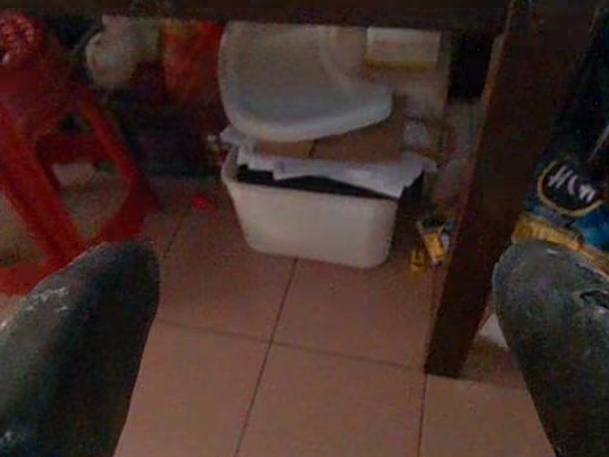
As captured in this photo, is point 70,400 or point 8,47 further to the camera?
point 8,47

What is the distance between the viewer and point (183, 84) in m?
1.07

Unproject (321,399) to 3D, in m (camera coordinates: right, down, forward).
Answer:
(0.028, 0.274, 0.853)

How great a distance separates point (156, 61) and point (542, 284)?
1.11m

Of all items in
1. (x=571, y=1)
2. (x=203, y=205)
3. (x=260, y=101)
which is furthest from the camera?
(x=203, y=205)

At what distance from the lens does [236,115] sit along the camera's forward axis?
2.972ft

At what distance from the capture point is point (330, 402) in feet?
2.79

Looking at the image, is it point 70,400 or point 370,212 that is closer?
point 70,400

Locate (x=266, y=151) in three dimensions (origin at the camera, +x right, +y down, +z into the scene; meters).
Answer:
(-0.060, -0.124, 0.879)

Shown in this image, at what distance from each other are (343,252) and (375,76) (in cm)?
31.4

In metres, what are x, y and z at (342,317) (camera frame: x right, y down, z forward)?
(0.067, 0.156, 0.936)

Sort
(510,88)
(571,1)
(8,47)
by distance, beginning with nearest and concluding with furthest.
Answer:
1. (571,1)
2. (510,88)
3. (8,47)

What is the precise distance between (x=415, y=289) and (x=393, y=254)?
0.08m

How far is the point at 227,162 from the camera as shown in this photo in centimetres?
92.2

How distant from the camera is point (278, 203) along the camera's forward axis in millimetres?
907

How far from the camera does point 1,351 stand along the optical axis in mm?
63

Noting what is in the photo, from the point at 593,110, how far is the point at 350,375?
0.59 meters

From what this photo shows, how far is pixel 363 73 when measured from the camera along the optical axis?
94.6 cm

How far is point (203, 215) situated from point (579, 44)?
821 millimetres

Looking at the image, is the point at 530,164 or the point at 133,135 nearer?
the point at 530,164

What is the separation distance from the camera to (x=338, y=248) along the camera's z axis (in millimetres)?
962

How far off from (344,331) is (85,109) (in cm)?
57.8

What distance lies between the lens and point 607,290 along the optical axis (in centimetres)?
7.7
